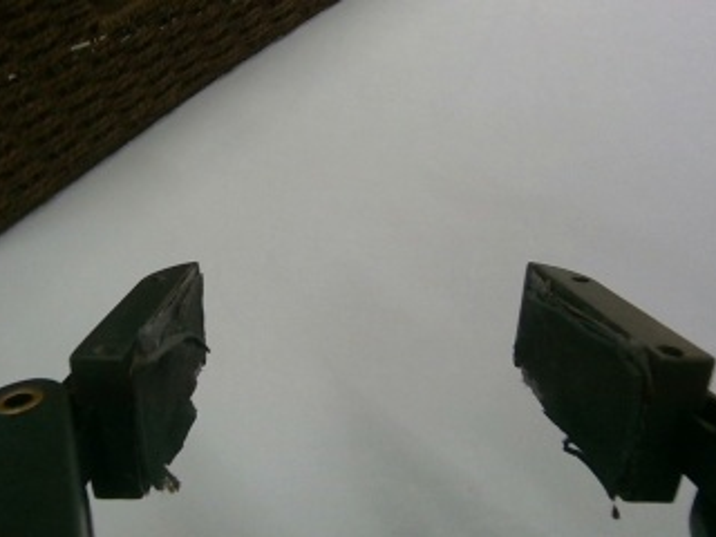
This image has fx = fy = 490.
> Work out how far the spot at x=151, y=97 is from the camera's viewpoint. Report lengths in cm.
30 cm.
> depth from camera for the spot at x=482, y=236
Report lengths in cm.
22 cm.
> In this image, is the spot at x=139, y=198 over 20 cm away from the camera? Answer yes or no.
Yes.
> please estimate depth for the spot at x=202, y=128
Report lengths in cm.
31 cm.
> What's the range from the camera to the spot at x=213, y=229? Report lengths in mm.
253 mm.
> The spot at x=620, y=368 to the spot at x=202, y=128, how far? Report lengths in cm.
29 cm.
